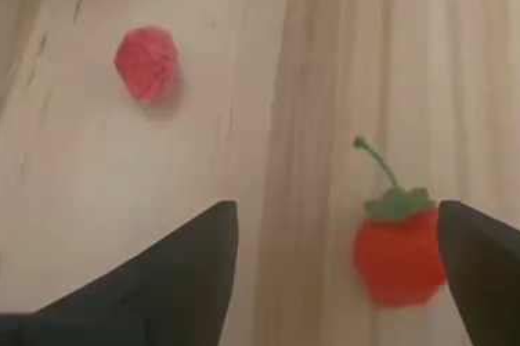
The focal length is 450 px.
Estimate the distance that separates the red strawberry seen at (x=147, y=50) and the thin green stem seen at (x=363, y=144). [cm]
Answer:
10.0
For a two-finger grasp, how wide is the red strawberry seen at (x=147, y=50), in cm?
Answer:
2.4
Could you check which is nearer to the camera, the red strawberry seen at (x=147, y=50) or the thin green stem?
Answer:
red strawberry
